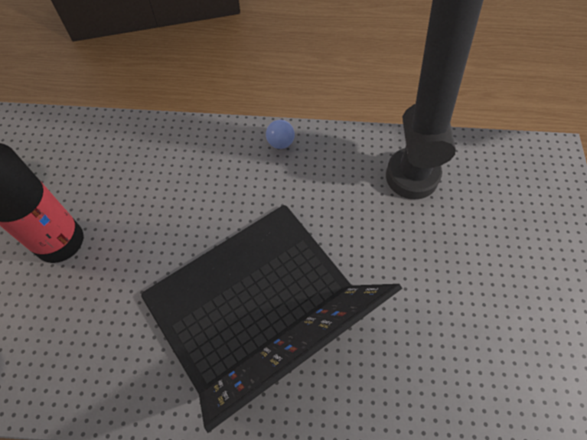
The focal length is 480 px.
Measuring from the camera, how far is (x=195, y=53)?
2204 millimetres

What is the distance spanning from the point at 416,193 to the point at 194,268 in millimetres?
423

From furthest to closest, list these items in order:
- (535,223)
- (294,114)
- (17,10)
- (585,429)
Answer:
(17,10)
(294,114)
(535,223)
(585,429)

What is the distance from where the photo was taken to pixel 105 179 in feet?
3.038

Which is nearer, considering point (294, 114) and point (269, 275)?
point (269, 275)

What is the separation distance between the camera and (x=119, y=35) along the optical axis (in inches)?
89.16

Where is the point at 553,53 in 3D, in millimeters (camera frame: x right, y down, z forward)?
(1204, -768, 2187)

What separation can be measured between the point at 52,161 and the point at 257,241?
45.4cm

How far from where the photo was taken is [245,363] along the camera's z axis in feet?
2.413

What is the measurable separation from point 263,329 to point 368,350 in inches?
6.79

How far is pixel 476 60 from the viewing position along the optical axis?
7.118 ft

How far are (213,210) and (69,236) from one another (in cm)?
25.0

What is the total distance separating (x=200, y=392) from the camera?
0.728 m

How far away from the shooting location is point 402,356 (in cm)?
76.2

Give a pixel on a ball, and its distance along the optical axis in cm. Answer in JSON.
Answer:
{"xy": [280, 134], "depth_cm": 91.1}

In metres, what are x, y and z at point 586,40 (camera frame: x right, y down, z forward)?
(1.383, -0.848, 2.227)

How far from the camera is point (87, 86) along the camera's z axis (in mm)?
2115

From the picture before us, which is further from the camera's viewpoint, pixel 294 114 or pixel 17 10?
pixel 17 10

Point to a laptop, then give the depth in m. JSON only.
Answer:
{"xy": [255, 311], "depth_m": 0.786}
